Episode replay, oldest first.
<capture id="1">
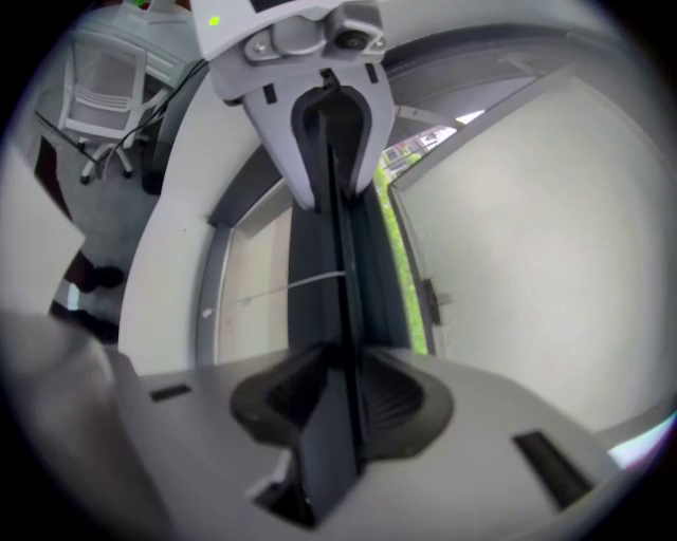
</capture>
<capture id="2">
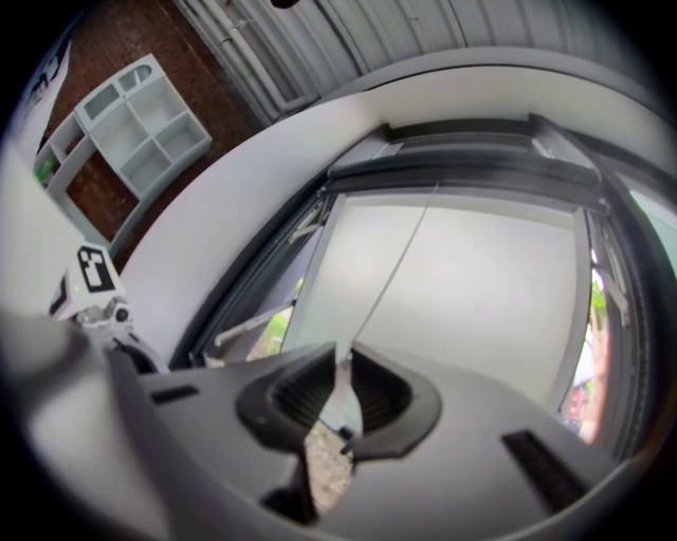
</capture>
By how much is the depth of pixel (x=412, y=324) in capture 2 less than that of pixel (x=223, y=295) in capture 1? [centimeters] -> 19.9 centimeters
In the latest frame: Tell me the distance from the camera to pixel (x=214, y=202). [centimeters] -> 35.9 centimeters
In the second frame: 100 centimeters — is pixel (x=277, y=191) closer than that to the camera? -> yes
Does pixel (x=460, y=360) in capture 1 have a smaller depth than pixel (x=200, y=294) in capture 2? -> yes
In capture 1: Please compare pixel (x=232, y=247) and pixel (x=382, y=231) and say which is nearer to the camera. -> pixel (x=382, y=231)
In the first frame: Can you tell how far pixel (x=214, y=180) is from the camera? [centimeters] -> 45.2 centimeters
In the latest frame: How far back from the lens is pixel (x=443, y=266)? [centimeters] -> 37.0 centimeters
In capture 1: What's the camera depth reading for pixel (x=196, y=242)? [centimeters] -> 54.1 centimeters
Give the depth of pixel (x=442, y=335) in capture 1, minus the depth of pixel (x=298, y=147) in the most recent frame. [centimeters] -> -19.1 centimeters
